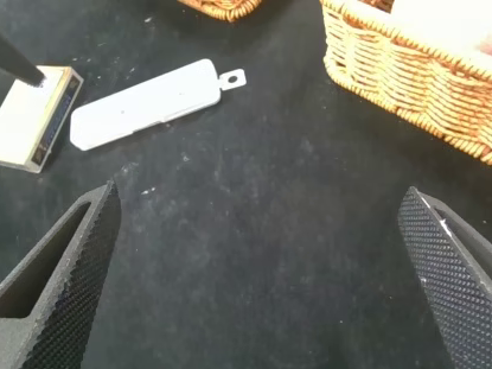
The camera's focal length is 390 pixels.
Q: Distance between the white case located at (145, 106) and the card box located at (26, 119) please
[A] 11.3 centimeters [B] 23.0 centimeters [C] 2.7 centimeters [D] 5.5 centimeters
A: A
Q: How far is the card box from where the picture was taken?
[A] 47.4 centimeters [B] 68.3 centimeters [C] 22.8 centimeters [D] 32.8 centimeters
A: D
